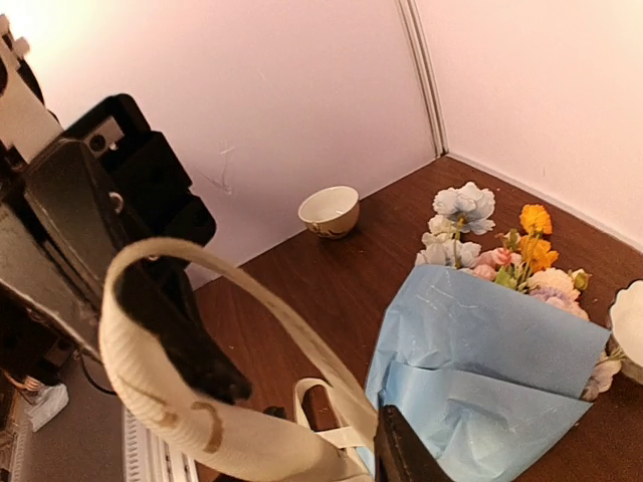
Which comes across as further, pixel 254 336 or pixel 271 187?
pixel 271 187

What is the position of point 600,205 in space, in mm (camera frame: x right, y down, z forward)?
(464, -57, 447)

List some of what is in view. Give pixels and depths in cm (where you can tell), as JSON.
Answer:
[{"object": "small cream bowl", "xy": [331, 209]}, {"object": "flowers", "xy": [501, 251], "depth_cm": 42.1}, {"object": "ribbon", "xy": [161, 403]}]

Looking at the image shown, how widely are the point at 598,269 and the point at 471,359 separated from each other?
0.951 ft

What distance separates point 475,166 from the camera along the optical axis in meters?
0.706

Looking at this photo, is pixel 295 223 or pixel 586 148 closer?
pixel 586 148

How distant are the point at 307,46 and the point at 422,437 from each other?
26.13 inches

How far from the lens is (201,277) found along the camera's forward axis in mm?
686

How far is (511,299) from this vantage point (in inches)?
10.13

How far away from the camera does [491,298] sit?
0.911 feet

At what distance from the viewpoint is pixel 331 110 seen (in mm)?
684

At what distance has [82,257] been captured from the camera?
60mm

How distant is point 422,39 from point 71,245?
31.36 inches

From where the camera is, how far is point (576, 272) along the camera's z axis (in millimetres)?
376

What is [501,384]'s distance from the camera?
216 millimetres

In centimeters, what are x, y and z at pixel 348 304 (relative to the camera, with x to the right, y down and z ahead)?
(3.3, 10.0, 51.2)

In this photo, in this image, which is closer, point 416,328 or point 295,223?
point 416,328

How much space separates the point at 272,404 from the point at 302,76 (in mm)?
584
